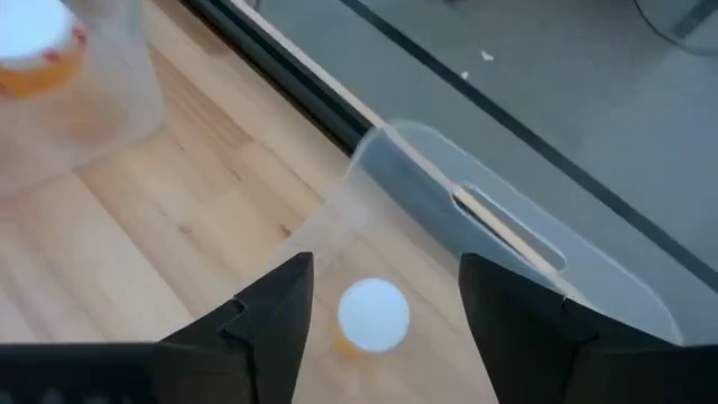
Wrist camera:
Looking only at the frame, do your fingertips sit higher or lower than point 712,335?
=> Higher
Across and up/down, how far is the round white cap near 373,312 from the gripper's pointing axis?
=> 5 millimeters to the left, 23 millimeters down
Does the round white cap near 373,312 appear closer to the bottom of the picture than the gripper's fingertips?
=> Yes
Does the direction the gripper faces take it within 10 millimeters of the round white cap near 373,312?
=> No
